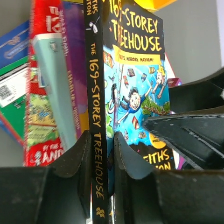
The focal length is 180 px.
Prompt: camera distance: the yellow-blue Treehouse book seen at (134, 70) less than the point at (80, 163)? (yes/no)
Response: No.

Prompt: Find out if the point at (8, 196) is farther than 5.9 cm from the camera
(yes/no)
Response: No.

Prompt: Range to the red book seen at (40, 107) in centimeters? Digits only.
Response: 18.7

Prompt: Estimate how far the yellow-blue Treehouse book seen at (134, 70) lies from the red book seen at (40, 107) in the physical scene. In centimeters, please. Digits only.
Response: 10.4

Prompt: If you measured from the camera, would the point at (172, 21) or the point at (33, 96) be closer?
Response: point at (33, 96)

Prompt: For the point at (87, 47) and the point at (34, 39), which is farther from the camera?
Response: point at (34, 39)

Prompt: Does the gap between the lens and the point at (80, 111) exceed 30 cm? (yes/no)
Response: No.

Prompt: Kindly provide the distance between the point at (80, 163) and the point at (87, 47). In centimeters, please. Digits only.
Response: 7.9

